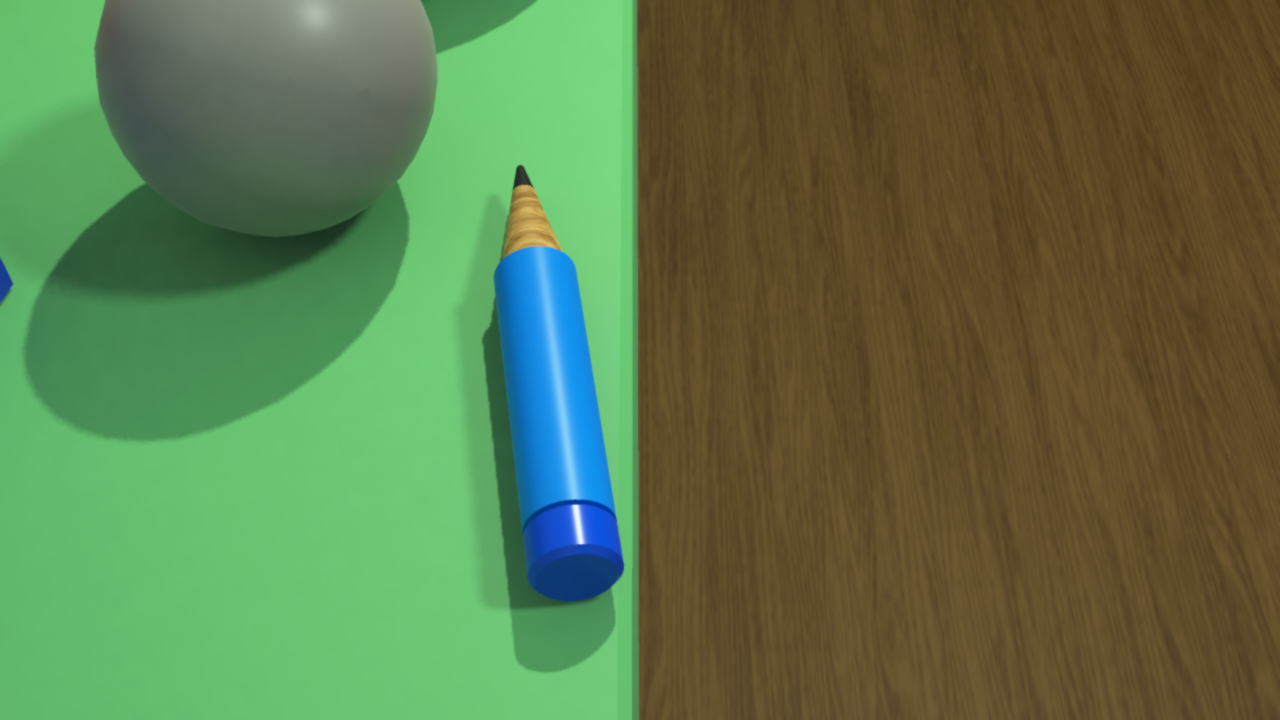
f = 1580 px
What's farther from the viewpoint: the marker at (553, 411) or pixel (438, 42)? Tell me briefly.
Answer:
Pixel (438, 42) sits farther back.
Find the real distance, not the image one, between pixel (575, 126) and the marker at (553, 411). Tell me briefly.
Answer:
Around 8cm.
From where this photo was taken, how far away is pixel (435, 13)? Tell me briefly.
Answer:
33cm, roughly.
